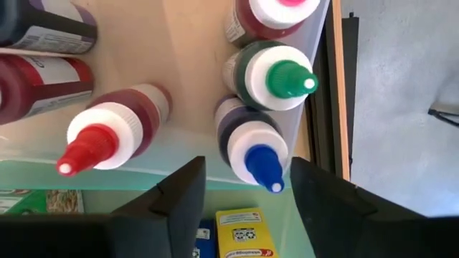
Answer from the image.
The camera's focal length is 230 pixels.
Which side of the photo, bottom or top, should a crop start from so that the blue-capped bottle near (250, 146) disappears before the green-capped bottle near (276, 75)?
Bottom
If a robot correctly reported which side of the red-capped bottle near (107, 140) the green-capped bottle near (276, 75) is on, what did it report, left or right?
Right
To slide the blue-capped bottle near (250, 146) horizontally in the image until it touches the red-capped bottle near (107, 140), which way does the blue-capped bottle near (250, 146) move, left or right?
Left
